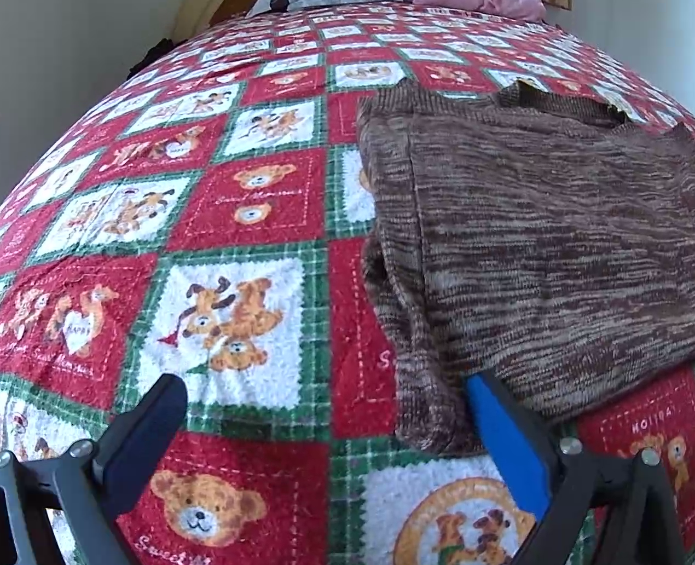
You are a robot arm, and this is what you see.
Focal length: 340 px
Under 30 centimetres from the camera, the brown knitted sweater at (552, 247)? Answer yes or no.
yes
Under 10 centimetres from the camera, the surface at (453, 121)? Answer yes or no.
no
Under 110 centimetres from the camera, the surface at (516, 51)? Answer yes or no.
yes
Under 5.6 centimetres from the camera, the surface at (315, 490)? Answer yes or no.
no
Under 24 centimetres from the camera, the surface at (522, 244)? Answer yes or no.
yes
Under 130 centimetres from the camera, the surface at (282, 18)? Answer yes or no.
yes
